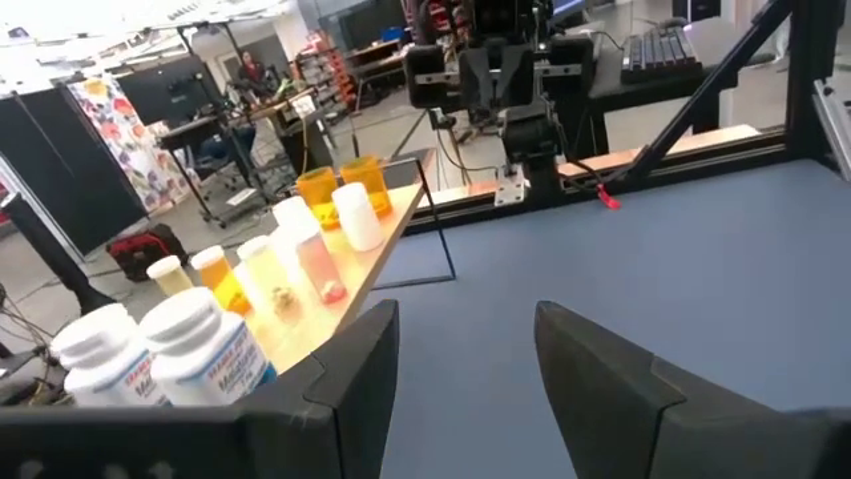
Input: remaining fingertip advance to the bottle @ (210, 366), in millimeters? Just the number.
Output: 92
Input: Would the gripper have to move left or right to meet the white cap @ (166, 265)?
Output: left
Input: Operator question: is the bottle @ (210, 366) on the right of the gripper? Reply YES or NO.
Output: NO.
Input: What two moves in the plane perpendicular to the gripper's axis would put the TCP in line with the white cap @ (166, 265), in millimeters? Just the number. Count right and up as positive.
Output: (-241, -91)
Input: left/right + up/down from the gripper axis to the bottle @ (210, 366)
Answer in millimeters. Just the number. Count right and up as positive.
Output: (-125, -82)
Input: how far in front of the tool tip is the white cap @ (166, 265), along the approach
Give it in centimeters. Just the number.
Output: 24.9
